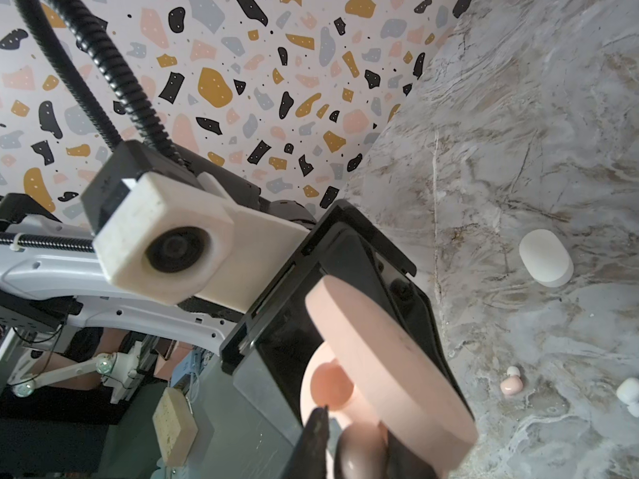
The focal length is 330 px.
If a crop mistakenly cut the white case seen at <545, 257> out of the photo, which half was kept, left or right?
=> Left
Which thirds line would the loose pink earbud seen at <512, 384> have to cross the centre of the frame to reach: left or right?
=> Left
If the robot turned its wrist camera as little as possible so that the loose pink earbud seen at <512, 384> ended up dead centre, would it turn right or left?
=> Right
